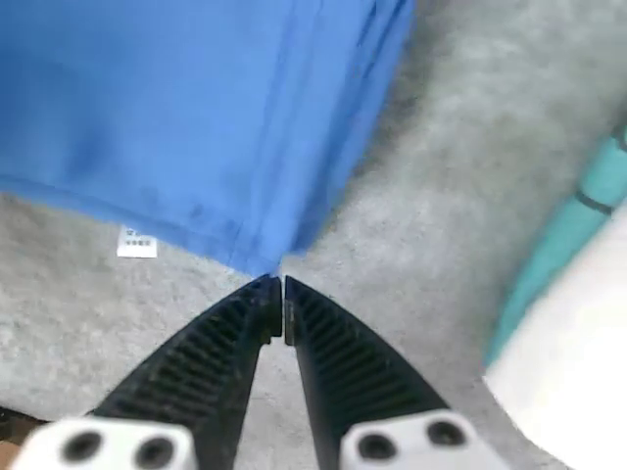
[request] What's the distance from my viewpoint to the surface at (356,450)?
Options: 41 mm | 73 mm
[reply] 73 mm
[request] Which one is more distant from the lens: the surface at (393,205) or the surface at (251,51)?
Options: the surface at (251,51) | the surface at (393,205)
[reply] the surface at (393,205)
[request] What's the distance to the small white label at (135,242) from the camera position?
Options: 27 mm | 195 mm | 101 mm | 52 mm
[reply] 195 mm
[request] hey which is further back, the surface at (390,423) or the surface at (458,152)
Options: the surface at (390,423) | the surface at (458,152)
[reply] the surface at (458,152)
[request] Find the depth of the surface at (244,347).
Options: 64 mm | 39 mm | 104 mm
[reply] 104 mm
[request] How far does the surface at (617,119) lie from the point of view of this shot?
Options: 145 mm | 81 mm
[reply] 145 mm
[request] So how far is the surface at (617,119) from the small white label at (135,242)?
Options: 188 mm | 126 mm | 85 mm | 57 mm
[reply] 188 mm
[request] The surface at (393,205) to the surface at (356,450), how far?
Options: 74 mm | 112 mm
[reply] 112 mm
